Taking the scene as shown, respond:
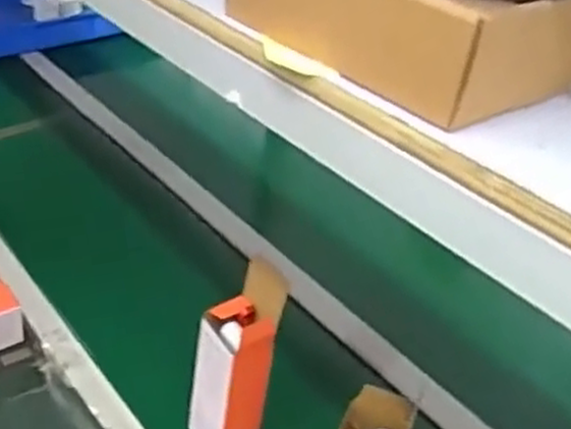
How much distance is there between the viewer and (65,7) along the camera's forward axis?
1.888 metres

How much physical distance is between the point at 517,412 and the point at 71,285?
0.687 meters

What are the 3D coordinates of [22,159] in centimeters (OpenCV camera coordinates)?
(-51.0, -10.5, 143.1)

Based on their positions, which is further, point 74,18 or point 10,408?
point 74,18

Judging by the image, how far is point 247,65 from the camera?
54.3 cm

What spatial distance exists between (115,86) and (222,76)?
4.309ft

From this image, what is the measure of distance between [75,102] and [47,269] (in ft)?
1.693

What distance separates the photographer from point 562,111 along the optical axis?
0.491 meters

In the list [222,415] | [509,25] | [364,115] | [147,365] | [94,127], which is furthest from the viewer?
[94,127]

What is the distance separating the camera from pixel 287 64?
51.0 cm

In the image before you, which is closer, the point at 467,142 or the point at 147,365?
the point at 467,142

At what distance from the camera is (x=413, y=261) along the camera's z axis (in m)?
1.501

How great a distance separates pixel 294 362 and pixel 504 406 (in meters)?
0.344

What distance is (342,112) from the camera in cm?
48.1

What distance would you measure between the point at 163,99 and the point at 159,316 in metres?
0.807

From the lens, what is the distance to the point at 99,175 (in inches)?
55.22

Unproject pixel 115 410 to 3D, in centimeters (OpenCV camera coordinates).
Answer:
(-21.1, 24.0, 94.9)

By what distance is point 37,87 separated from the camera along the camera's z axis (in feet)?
5.422

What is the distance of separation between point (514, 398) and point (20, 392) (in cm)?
70.3

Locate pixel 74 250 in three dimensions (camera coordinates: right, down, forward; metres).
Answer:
(-0.369, 0.063, 1.315)

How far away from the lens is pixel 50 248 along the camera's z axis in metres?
1.327

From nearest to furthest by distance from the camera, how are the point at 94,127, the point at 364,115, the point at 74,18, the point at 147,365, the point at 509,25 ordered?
the point at 509,25
the point at 364,115
the point at 147,365
the point at 94,127
the point at 74,18

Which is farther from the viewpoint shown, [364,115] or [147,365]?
[147,365]
